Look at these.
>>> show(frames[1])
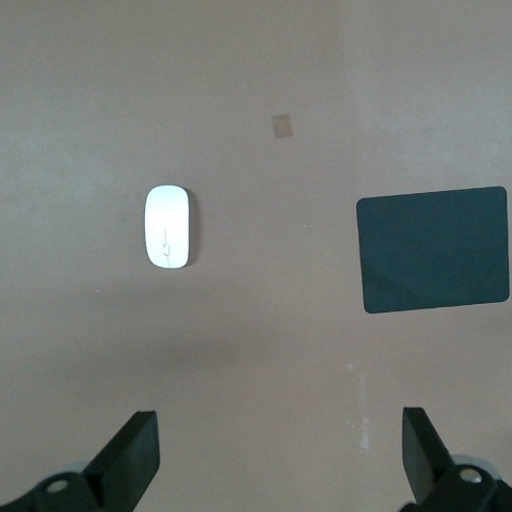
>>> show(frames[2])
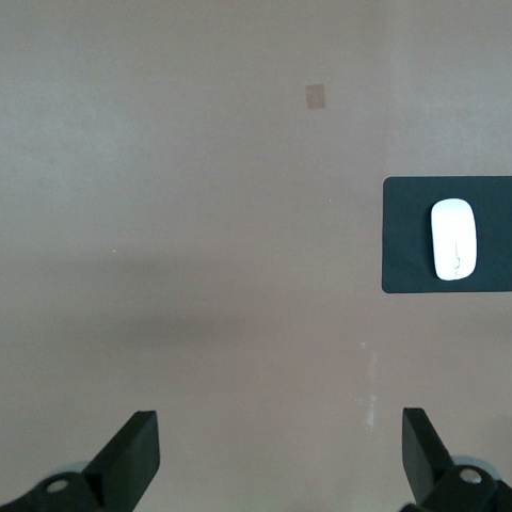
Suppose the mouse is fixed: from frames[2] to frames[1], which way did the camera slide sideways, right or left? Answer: right
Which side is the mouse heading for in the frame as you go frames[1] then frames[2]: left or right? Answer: right
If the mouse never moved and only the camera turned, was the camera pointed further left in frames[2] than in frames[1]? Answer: yes
